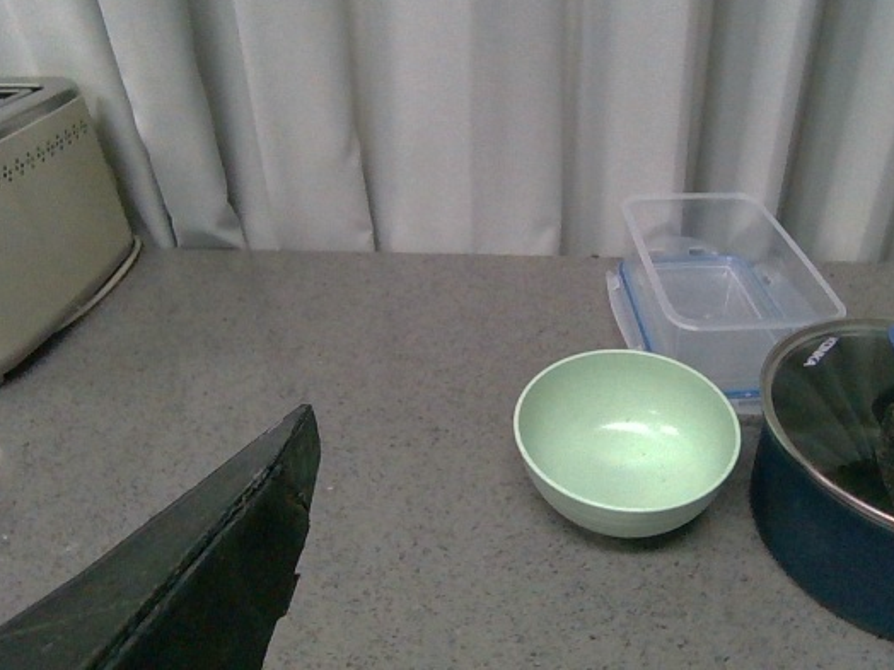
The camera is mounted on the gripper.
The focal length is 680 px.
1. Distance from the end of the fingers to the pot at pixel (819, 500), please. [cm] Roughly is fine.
It measures 29 centimeters.
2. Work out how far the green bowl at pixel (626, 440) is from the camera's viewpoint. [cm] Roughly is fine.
Around 46 centimeters.
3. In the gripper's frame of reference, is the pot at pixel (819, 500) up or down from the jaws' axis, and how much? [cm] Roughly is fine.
The gripper's vertical error to the pot at pixel (819, 500), expressed in its own frame, is 20 centimeters down.
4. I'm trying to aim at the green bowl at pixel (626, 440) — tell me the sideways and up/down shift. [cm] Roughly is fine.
6 centimeters to the right and 26 centimeters down should do it.
